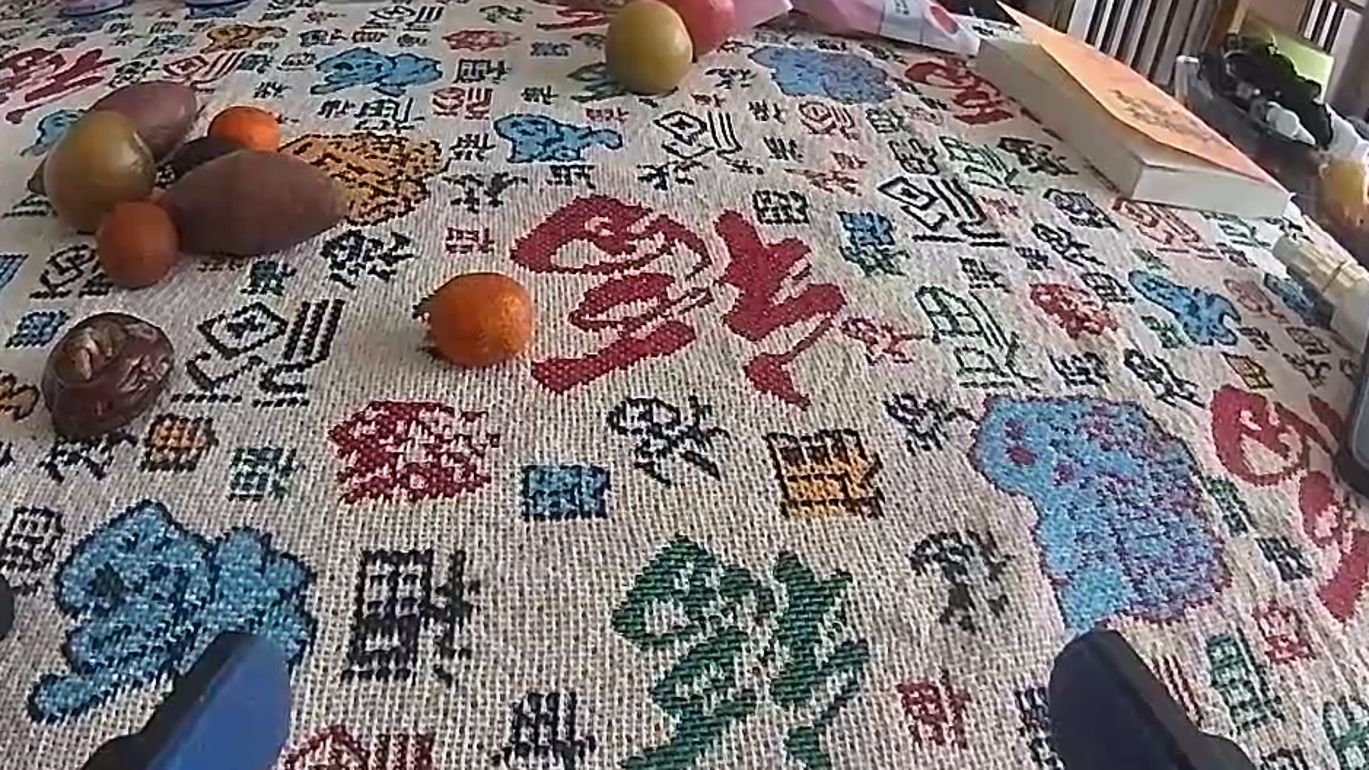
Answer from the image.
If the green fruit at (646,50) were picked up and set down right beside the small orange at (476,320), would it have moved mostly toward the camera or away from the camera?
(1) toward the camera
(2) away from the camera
(1) toward the camera
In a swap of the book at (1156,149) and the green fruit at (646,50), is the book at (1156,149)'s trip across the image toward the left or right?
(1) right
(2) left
(2) left
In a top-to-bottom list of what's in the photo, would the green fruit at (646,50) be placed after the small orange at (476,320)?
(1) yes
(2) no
(2) no
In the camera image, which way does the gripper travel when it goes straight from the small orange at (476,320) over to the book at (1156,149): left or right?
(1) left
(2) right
(2) right
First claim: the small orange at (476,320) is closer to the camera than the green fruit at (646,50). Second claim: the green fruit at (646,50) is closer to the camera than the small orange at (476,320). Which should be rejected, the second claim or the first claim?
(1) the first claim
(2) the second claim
(2) the second claim
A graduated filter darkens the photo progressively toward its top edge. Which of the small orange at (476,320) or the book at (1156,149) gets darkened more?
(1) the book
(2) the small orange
(1) the book
